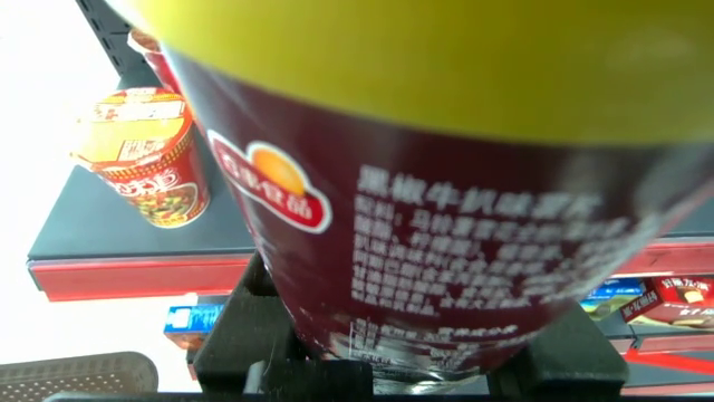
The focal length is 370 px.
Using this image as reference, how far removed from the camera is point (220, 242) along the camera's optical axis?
33.8 centimetres

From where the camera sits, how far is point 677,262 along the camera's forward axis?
379 millimetres

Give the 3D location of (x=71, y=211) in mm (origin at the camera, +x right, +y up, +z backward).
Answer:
(-265, -5, -347)

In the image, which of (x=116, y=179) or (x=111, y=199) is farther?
(x=111, y=199)

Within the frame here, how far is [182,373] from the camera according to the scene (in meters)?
0.699

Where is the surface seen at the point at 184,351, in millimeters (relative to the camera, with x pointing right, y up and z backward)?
(-321, -270, -695)

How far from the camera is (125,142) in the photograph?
269 mm

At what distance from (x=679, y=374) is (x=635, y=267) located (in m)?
0.579

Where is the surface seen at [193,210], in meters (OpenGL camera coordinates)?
(-0.148, -0.004, -0.340)

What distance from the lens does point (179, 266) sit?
0.330m

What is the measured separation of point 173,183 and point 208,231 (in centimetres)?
6.4

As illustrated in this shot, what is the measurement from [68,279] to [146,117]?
0.167m

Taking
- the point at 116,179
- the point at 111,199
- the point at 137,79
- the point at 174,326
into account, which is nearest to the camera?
the point at 116,179

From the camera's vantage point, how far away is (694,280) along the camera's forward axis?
0.610 m

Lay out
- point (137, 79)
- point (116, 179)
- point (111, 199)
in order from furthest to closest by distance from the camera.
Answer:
1. point (137, 79)
2. point (111, 199)
3. point (116, 179)

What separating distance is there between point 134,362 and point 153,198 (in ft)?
0.501

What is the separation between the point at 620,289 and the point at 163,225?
0.657m

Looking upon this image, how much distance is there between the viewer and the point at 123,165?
258 millimetres

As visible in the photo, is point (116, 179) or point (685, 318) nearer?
point (116, 179)

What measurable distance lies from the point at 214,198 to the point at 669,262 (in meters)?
0.462

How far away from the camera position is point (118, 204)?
13.88 inches

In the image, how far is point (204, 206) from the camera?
0.352 meters
